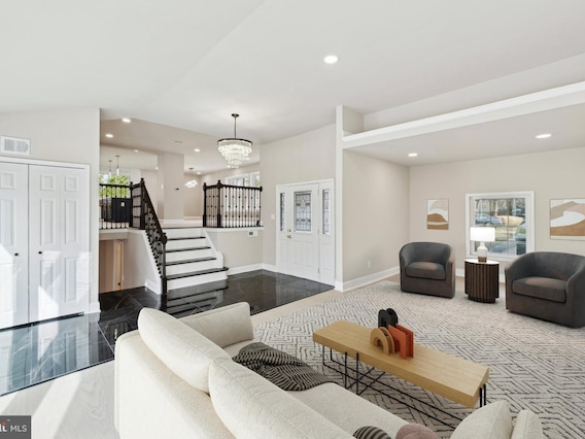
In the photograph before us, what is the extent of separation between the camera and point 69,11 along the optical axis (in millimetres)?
2096

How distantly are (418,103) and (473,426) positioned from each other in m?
5.18

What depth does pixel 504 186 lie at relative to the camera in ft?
19.5

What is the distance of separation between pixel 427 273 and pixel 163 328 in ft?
15.2

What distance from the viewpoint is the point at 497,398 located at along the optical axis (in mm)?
2301

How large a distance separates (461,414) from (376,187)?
470cm

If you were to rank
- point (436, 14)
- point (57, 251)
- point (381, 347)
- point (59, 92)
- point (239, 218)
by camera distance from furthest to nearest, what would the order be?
point (239, 218) → point (57, 251) → point (59, 92) → point (436, 14) → point (381, 347)

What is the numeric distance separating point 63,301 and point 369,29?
525 centimetres

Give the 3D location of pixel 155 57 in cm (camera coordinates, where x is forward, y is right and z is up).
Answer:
(315, -148, 175)

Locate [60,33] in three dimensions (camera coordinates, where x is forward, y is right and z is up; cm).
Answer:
(232, -185, 148)

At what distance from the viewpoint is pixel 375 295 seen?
517 cm

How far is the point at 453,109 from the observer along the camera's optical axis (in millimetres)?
4763

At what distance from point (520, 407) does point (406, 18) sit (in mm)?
3517

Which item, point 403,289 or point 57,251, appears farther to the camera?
point 403,289

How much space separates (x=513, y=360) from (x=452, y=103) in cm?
378

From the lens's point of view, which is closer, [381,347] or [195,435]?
[195,435]

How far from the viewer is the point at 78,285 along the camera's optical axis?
4255 mm

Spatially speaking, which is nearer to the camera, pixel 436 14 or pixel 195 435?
pixel 195 435

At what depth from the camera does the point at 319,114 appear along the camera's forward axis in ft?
18.2

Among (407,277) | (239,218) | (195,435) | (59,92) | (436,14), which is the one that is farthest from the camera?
(239,218)

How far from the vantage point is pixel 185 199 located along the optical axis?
47.3 ft

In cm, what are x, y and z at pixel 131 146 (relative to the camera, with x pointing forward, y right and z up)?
(847, -468, 211)

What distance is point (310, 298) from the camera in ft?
16.6
